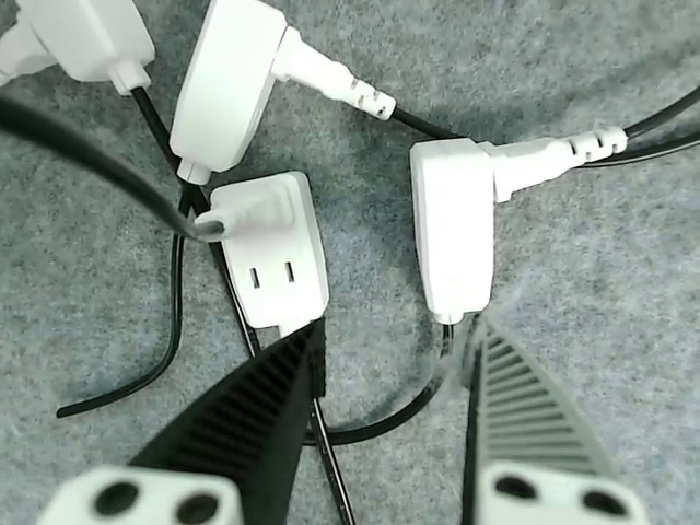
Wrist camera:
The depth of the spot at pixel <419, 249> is 0.149 meters.
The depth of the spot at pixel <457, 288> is 0.145 meters.
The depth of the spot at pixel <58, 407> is 0.204 meters.
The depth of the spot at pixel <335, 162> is 0.168 meters.
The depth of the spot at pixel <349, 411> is 0.190 meters.
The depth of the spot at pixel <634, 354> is 0.172 meters.
